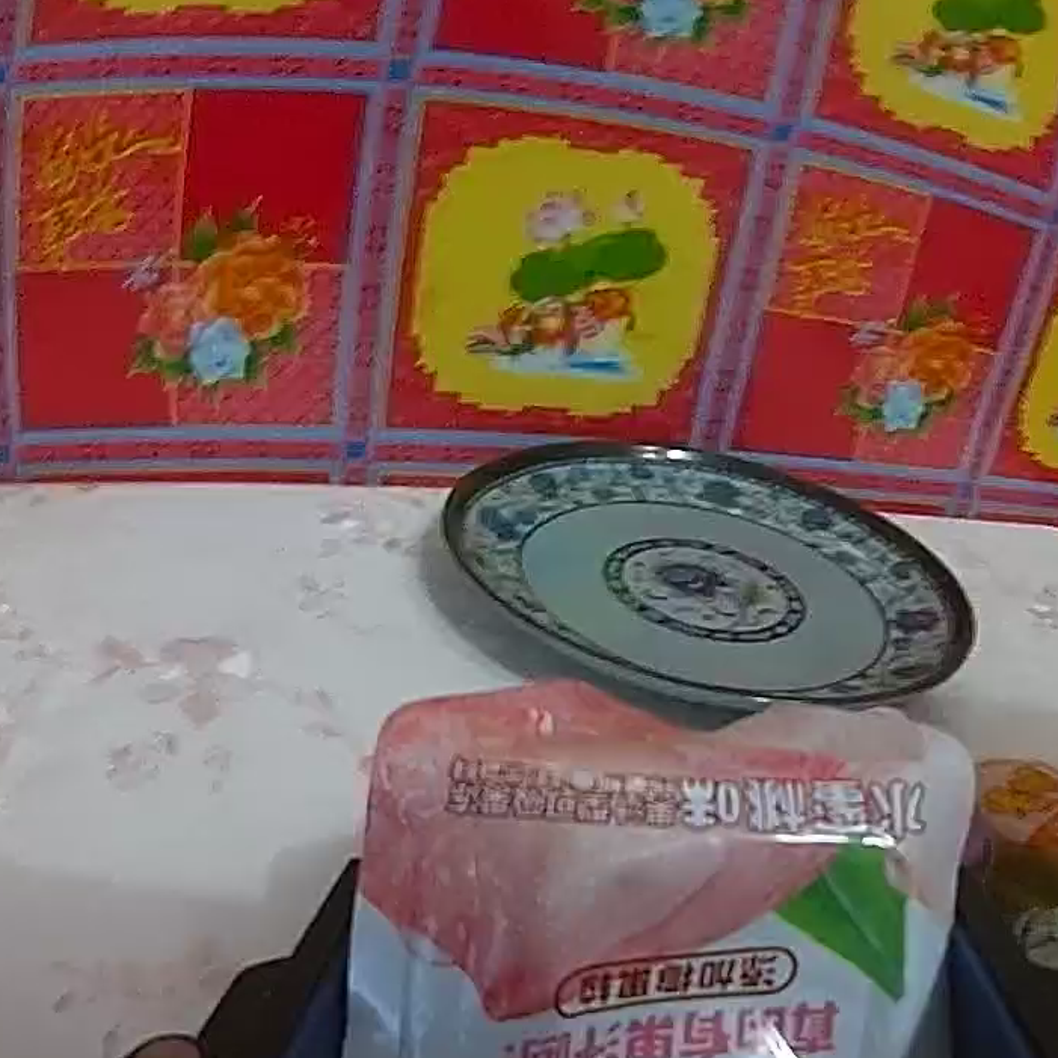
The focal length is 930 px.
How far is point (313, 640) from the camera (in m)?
0.244
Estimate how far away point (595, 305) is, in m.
0.341
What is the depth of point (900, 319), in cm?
38.3
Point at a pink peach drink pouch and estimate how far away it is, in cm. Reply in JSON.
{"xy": [645, 1054], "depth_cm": 9.3}
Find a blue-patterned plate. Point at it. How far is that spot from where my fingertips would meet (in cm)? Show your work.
Where the fingertips would meet: pixel (653, 874), depth ≈ 13.1 cm
Blue-patterned plate: pixel (704, 577), depth ≈ 31.1 cm
Forward = object depth - fingertip depth = 31.1 - 13.1 = 18.0 cm
Right of the fingertips ≈ 1.7 cm
Down from the fingertips ≈ -5.4 cm
Straight-line distance = √(forward² + right² + down²) = √(18.0² + 1.7² + (-5.4)²) = 18.9 cm
